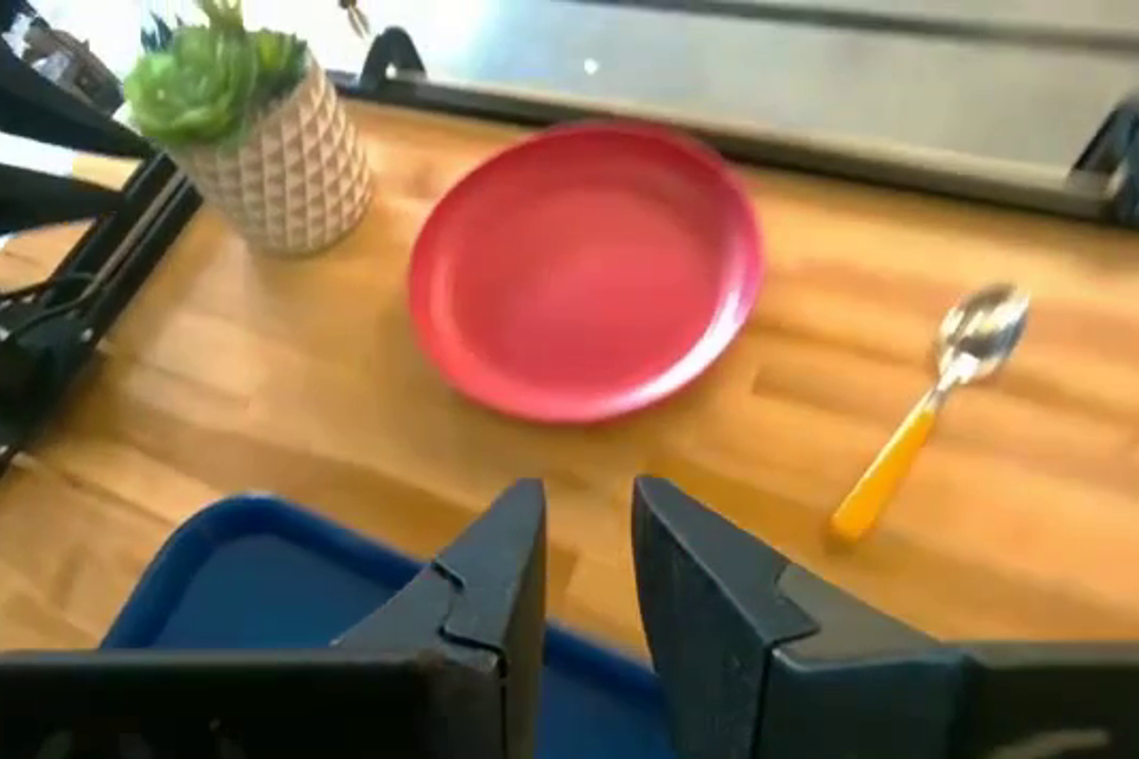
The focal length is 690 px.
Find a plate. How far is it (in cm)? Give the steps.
Location: (585, 276)
Endpoints: (426, 352), (743, 194)
Size in the image = √((743 − 426)² + (352 − 194)²) = 354 px
Actual size ≈ 24.5 cm
Depth = focal length × actual size / size in the image = 690 × 24.5 / 354 = 47.8 cm
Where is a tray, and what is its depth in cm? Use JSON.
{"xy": [263, 578], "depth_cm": 46.1}
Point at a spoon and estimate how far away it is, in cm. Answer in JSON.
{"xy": [982, 323], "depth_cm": 42.4}
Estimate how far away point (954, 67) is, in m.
1.621
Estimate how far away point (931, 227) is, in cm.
47.9
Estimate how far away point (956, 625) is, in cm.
36.9
